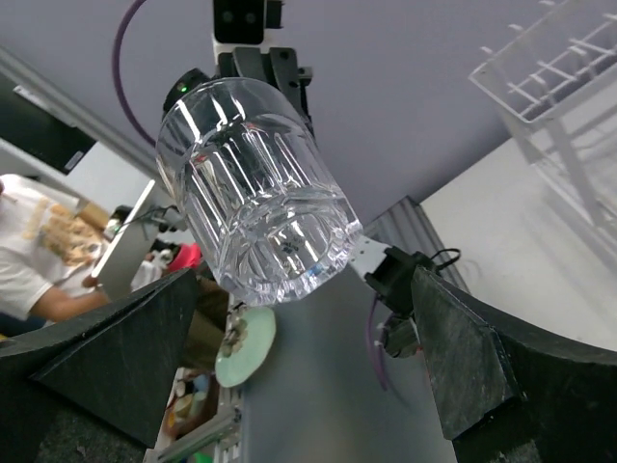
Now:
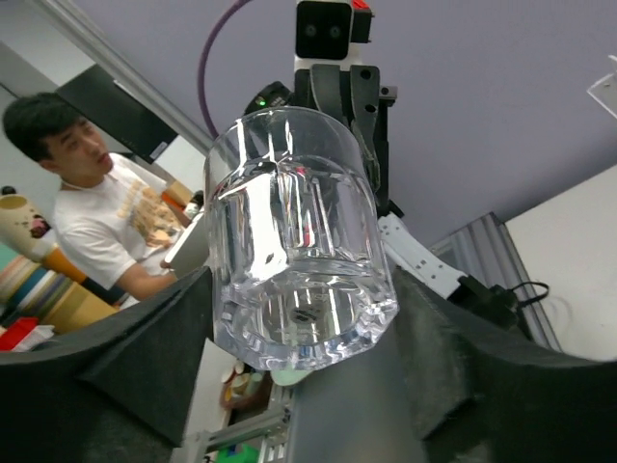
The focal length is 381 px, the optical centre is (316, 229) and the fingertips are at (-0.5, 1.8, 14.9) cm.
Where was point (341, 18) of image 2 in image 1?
[255, 5]
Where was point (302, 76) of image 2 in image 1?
[225, 59]
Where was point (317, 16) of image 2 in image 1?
[233, 3]
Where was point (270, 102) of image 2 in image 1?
[192, 88]
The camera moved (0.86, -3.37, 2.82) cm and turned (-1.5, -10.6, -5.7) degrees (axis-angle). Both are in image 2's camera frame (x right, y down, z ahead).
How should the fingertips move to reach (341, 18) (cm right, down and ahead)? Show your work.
Same point in image 1: (255, 5)
Lens distortion: small, but the point shifts too little to triangulate reliably
Estimated depth ≈ 27.2 cm
Right of the camera = (x - centre x) · depth / focal length = (341 - 316) · 27.2 / 381 = 1.8 cm
Down from the camera = (y - centre y) · depth / focal length = (18 - 229) · 27.2 / 381 = -15.1 cm
Offset = (right, down, depth) - fingertips = (1.8, -15.1, 27.2) - (-0.5, 1.8, 14.9) = (2.3, -16.9, 12.3) cm
Between the fingers? no
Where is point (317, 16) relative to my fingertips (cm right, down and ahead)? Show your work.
Same point in image 1: (233, 3)
Lens distortion: small, but the point shifts too little to triangulate reliably
Estimated depth ≈ 26.9 cm
Right of the camera ≈ 0.1 cm
Down from the camera ≈ -15.2 cm
Offset = (right, down, depth) - fingertips = (0.1, -15.2, 26.9) - (-0.5, 1.8, 14.9) = (0.6, -17.0, 12.0) cm
Between the fingers? no
